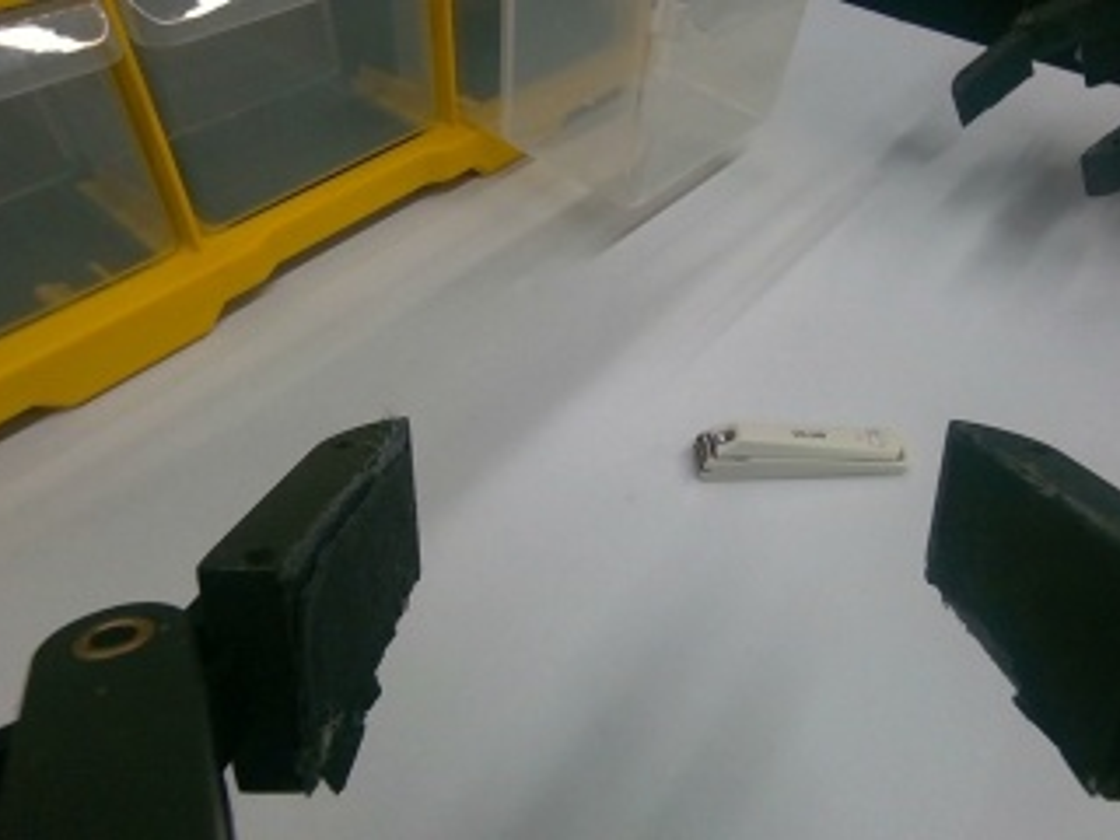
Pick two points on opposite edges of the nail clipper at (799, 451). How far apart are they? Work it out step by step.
True size ≈ 7.1 cm
Edge pixels: (694, 451), (904, 451)
Size in the image = 904 − 694 = 210 px
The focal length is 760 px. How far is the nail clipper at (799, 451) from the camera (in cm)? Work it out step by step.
Distance = focal length × true size / size in the image = 760 × 7.1 / 210 = 25.7 cm
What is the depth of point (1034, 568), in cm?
8.1
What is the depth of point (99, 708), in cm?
5.6
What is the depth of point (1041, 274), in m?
0.336
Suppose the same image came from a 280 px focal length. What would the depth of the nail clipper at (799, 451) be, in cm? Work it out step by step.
Distance = focal length × true size / size in the image = 280 × 7.1 / 210 = 9.5 cm
